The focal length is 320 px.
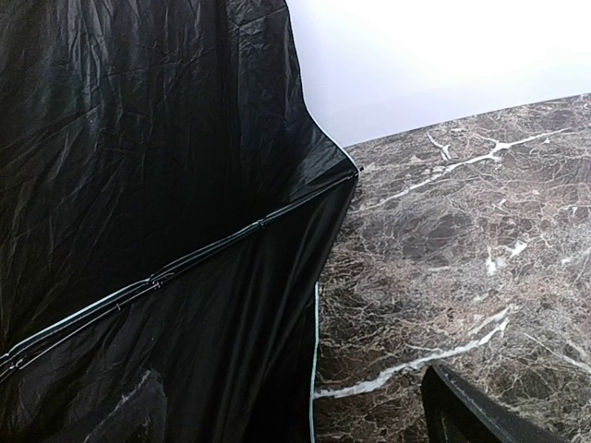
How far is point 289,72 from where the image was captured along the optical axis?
1.116 feet

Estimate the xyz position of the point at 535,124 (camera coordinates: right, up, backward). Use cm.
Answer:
(30.2, 12.0, -29.1)

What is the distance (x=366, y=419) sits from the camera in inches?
6.48

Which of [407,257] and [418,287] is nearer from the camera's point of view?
[418,287]

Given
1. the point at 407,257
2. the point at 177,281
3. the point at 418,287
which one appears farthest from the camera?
the point at 177,281

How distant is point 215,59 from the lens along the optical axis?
0.29 meters

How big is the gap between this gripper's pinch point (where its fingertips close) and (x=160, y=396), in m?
0.05

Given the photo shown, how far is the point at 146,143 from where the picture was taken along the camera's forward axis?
0.857 feet

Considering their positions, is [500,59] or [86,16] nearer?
[86,16]

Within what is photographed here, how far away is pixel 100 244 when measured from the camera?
0.782ft

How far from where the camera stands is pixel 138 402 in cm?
7.4

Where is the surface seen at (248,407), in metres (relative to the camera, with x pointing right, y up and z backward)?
(-0.027, -0.130, -0.197)

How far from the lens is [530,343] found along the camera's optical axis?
149 mm

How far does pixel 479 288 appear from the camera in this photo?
195mm

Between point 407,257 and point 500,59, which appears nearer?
point 407,257

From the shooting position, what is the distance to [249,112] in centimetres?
32.2

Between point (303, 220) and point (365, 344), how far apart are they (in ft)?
0.49

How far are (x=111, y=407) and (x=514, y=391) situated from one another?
19.9 centimetres

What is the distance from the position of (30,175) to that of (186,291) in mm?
172

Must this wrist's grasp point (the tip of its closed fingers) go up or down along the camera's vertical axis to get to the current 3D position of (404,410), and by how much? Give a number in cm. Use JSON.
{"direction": "down", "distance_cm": 5.9}

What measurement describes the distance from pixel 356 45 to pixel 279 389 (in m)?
0.38

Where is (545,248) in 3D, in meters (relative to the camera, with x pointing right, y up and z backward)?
(0.199, -0.020, -0.188)

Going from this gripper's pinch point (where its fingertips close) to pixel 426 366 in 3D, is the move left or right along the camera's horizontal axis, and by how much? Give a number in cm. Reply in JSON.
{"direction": "right", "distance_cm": 8.5}

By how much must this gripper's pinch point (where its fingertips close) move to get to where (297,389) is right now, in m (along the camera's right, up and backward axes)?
(0.005, -0.061, -0.105)

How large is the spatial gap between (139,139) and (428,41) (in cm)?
35.4

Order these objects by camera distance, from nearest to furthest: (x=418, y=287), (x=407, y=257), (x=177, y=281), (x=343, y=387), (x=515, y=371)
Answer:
(x=515, y=371)
(x=343, y=387)
(x=418, y=287)
(x=407, y=257)
(x=177, y=281)

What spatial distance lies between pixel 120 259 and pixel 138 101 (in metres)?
0.14
